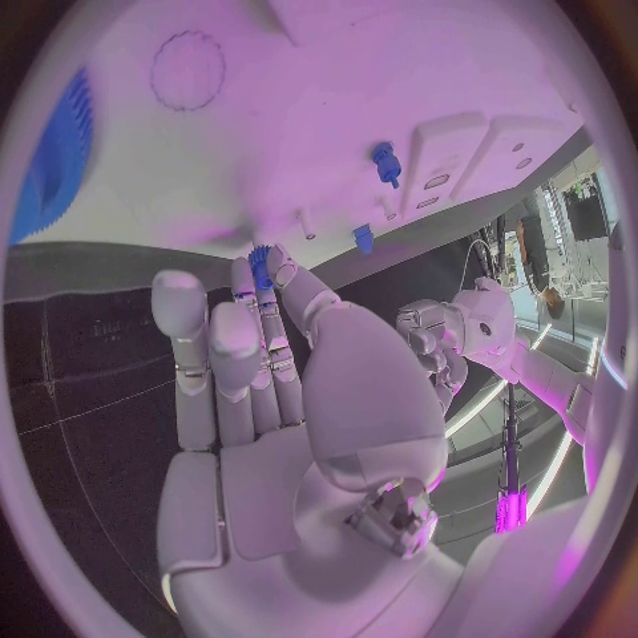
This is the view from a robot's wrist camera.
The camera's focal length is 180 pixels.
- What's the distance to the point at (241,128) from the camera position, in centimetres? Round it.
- Around 5 cm.
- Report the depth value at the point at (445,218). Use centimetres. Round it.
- Its depth is about 24 cm.
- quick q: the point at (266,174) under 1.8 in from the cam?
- nope
